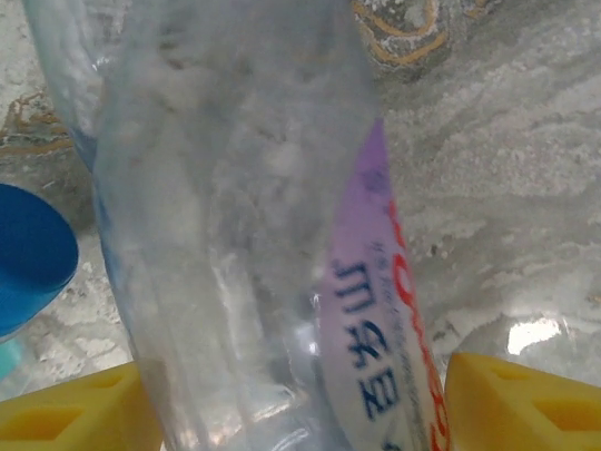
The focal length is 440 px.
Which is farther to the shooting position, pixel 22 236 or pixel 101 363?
pixel 101 363

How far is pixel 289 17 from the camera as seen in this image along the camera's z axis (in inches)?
4.14

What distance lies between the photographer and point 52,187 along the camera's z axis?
0.406ft

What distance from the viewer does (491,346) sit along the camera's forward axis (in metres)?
0.111

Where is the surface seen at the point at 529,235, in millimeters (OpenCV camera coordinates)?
(55, 2, 104)

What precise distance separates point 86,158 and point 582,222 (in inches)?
5.03

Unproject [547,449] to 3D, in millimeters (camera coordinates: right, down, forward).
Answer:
(33, 30, 58)

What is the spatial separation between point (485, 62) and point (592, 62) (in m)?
0.023

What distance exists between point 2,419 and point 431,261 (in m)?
0.092

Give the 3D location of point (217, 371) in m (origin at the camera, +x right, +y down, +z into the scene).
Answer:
(-0.015, 0.026, 0.079)

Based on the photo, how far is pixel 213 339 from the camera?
3.11 inches

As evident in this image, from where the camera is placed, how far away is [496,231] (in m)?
0.105

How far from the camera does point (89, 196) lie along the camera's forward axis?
12.2cm

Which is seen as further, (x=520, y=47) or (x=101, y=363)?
(x=101, y=363)

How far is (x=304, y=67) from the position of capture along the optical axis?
0.106m

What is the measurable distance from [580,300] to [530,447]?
58 mm

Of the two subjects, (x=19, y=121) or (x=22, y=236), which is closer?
(x=22, y=236)

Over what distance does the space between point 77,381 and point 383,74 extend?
0.300 feet

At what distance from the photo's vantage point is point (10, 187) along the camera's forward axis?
0.095 metres

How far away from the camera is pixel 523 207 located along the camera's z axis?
0.103 meters
